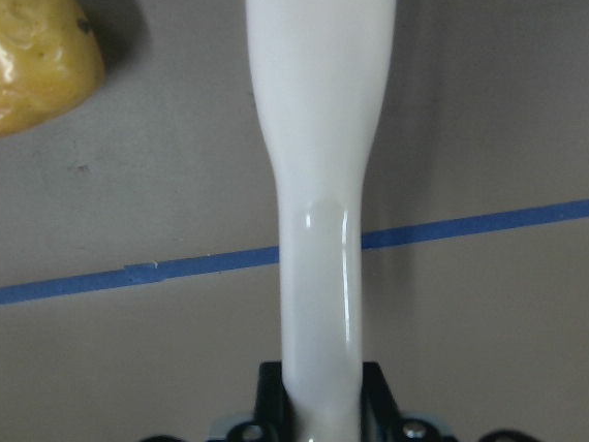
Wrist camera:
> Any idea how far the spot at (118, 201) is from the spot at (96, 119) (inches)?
They're about 1.5 inches apart.
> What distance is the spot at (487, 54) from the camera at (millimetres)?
It's roughly 208 millimetres from the lens.
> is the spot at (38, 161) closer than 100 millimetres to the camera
no
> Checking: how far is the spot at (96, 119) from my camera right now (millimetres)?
206 millimetres, roughly.
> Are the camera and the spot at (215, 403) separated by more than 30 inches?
no
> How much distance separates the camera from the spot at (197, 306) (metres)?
Its depth is about 0.252 metres.
